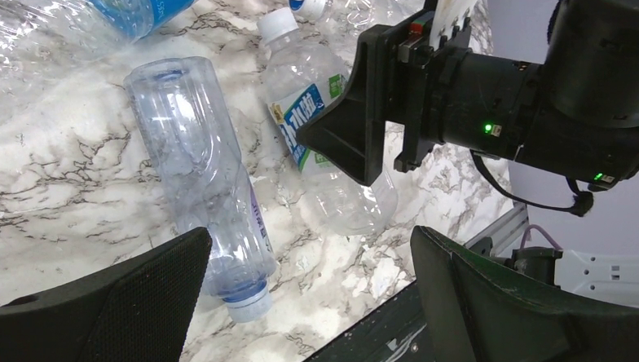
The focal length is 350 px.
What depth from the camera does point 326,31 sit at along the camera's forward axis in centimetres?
37.7

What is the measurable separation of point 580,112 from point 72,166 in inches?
10.85

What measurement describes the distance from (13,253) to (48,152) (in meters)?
0.058

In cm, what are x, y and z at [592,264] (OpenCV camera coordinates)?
(33.1, 10.1, 41.3)

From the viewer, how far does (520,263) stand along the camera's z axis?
19.29 inches

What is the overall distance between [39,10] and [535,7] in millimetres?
783

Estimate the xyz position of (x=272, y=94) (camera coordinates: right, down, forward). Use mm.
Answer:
(-38, -71, 294)

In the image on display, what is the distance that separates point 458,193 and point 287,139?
0.374 meters

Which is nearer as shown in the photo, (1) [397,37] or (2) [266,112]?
(1) [397,37]

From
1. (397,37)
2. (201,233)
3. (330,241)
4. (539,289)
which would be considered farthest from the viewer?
(330,241)

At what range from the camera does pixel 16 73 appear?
0.201 m

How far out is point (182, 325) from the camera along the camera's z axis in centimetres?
12.0

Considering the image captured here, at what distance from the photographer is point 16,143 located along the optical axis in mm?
199

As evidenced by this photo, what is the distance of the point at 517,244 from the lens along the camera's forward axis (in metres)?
0.732

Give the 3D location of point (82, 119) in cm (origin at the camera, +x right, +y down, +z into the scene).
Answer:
(-14.7, -3.8, 22.1)

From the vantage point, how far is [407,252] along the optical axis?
457 millimetres

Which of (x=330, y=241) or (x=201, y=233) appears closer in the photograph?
(x=201, y=233)

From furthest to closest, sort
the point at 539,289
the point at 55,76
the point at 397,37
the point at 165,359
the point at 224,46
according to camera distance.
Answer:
the point at 224,46, the point at 55,76, the point at 397,37, the point at 165,359, the point at 539,289

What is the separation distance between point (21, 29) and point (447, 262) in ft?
0.837

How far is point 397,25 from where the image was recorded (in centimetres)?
19.2

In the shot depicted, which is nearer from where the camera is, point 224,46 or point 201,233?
point 201,233

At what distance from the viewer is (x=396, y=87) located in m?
0.209

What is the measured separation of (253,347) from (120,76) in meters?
0.230
